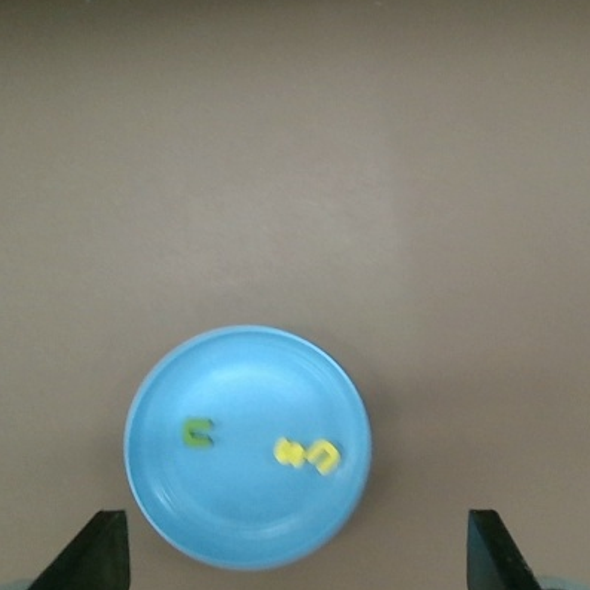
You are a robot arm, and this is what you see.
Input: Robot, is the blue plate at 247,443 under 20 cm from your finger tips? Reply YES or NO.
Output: NO
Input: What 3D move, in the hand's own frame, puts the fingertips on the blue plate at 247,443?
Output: 6.5 cm to the left, 8.2 cm down, 31.6 cm forward
